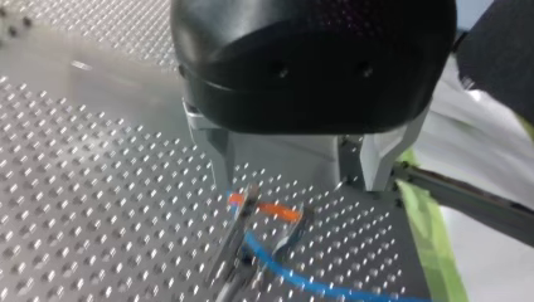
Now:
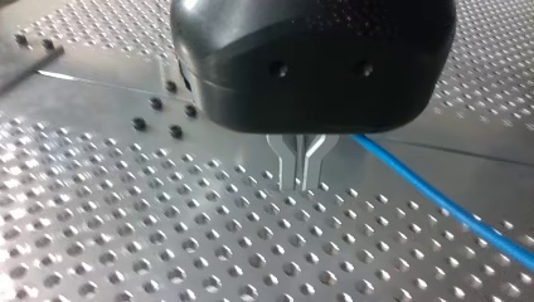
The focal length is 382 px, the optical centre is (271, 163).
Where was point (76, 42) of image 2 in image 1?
out of view
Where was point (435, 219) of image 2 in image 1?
[149, 138]
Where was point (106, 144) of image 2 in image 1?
out of view
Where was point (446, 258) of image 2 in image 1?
[143, 157]
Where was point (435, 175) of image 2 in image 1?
[165, 117]
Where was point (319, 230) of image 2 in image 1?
[64, 132]
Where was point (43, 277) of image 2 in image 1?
out of view
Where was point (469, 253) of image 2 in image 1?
[159, 157]
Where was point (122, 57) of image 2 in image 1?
out of view
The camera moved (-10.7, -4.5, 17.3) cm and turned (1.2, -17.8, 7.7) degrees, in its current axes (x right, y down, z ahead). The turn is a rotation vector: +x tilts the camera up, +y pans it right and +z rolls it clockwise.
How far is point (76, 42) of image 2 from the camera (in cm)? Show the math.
Same point in image 1: out of view, so can't triangulate
Depth ≈ 40.0 cm
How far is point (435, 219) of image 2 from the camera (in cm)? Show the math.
Same point in image 1: (149, 138)
Lens distortion: small
Without the rotation = (149, 138) rotated by (-1.2, 17.8, -7.7) degrees = (270, 155)
Disparity in x = 270 − 435 = -165 px
Pixels from centre = 270 − 271 = -1 px
Depth = (focal length × move right − pixels from centre × move ahead) ÷ disparity = (382 × (-10.7) − (-1) × 17.3) ÷ (-165) = (-4087.4 − (-17.3)) ÷ (-165) = -4070.1 ÷ (-165) = 24.7 cm
